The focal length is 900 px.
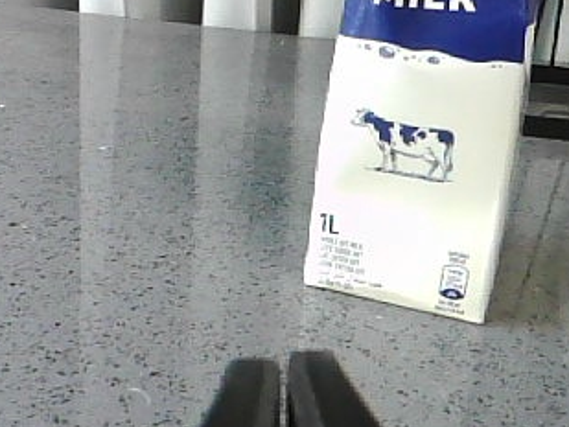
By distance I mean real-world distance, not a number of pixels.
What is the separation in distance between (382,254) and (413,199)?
0.028m

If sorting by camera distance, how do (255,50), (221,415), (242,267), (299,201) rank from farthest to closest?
(255,50), (299,201), (242,267), (221,415)

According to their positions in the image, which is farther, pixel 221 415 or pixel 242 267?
pixel 242 267

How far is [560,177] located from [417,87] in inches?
8.75

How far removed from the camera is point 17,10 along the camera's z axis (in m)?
0.769

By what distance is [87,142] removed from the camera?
1.666 ft

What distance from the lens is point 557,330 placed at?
1.176ft

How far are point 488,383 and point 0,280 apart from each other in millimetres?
194

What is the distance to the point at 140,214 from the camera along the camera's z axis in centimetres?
42.8

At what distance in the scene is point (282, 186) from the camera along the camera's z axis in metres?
0.471

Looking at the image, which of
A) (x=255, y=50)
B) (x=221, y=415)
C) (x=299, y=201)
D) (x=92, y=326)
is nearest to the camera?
(x=221, y=415)

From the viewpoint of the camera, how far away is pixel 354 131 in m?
0.333

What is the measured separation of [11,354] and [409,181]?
0.156m

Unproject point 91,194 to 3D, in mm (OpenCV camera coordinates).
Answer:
(-95, -10, 445)

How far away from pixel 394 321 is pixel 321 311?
29 mm

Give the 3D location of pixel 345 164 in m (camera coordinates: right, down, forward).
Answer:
(0.023, -0.018, 0.341)

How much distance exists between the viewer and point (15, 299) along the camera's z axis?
13.91 inches

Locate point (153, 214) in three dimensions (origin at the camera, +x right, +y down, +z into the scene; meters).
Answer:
(-0.062, 0.000, 0.429)

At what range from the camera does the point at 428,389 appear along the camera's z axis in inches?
12.49

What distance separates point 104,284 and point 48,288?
0.070 ft

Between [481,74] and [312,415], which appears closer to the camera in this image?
[312,415]

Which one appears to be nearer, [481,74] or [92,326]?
[481,74]

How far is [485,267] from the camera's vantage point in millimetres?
343
